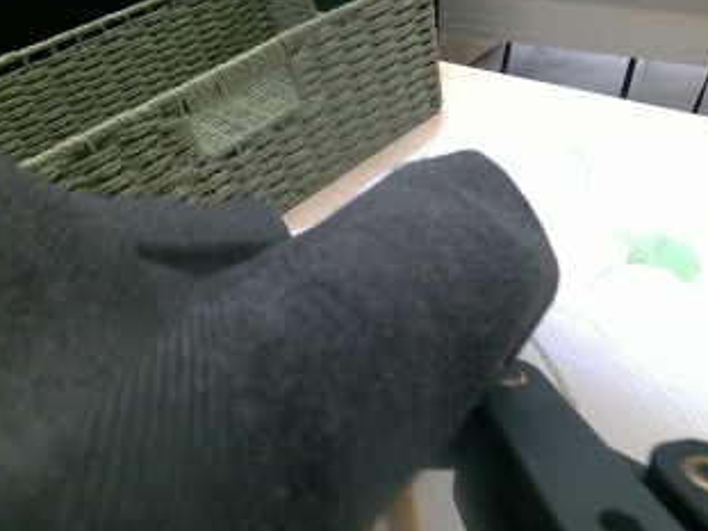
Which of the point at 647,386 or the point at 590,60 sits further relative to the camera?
the point at 590,60

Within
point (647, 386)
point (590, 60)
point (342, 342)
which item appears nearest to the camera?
point (342, 342)

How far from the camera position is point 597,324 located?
10.45 inches

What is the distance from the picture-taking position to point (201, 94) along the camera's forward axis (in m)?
0.304

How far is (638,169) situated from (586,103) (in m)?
0.104

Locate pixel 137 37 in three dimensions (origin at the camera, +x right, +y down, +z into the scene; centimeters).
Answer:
(-22.2, -23.3, 50.0)

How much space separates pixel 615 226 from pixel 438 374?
0.978 ft

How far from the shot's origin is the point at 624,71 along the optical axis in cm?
154.3

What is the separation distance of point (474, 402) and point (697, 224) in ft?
1.003

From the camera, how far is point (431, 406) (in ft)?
0.213

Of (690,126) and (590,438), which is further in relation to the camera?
(690,126)

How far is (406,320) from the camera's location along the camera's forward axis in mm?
63

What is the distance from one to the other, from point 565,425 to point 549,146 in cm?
36.6

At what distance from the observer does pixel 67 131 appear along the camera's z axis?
0.490 meters

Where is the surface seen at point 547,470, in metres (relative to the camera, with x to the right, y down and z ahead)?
(0.023, 0.024, 0.058)

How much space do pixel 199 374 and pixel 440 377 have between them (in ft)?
0.101

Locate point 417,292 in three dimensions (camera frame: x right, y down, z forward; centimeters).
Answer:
(0.8, 0.4, 6.5)

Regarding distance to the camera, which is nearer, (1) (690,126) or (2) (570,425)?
(2) (570,425)

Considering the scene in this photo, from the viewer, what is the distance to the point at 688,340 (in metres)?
0.250

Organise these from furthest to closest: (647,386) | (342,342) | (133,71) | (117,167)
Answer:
(133,71), (117,167), (647,386), (342,342)

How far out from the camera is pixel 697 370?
0.776 ft

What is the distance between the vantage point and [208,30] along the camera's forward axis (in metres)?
0.543
